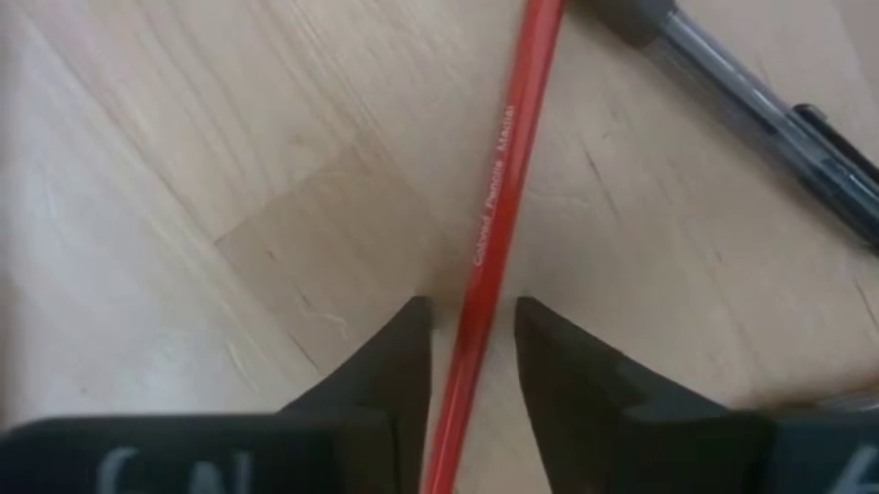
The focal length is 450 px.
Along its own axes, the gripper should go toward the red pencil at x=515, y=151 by 0.5 cm to the right and 4.1 cm up.
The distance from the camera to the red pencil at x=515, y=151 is 9.2 cm.
